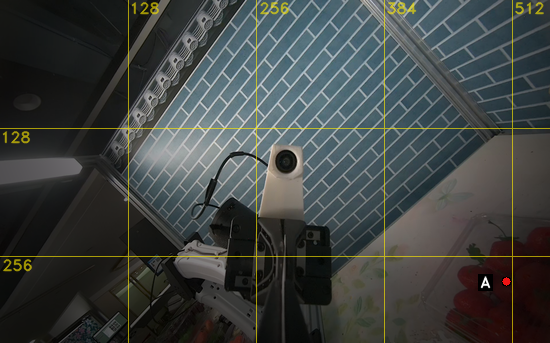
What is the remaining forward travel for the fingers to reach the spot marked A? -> 5.0 inches
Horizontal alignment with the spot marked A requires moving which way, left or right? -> Right
